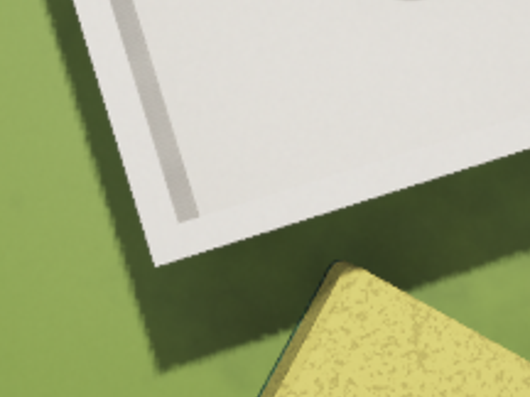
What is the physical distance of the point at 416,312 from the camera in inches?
6.64

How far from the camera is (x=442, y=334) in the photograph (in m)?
0.169

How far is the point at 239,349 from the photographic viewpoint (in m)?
0.200

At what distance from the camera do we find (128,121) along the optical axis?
0.437 ft

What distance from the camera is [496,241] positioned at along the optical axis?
20.1 centimetres

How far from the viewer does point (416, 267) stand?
0.201 metres

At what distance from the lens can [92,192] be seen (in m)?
0.200
